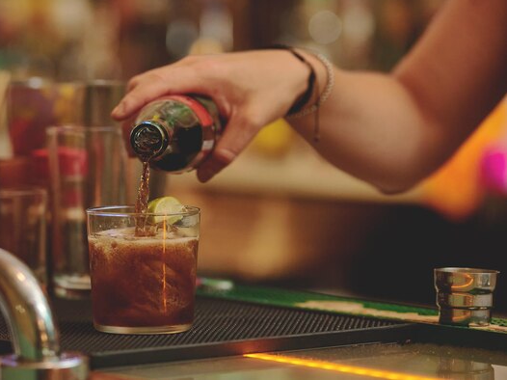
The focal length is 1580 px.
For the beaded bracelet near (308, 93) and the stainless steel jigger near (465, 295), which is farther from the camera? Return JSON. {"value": "beaded bracelet"}
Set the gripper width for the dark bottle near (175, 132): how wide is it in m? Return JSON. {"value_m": 0.06}
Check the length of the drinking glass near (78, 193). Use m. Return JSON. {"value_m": 0.14}
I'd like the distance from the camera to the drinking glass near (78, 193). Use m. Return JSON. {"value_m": 1.33}
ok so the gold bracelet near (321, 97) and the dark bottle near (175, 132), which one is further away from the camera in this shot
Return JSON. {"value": "gold bracelet"}
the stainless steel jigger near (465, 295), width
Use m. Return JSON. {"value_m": 0.05}
